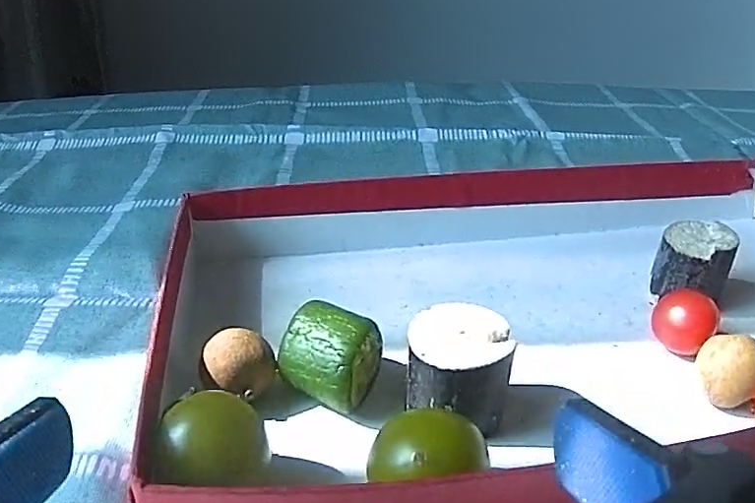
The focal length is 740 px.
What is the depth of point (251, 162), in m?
0.464
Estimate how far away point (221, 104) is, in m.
0.594
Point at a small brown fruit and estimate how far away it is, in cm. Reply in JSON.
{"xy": [238, 358], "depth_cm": 24.0}
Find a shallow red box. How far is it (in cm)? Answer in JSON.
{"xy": [561, 247], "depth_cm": 33.9}
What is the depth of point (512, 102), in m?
0.575
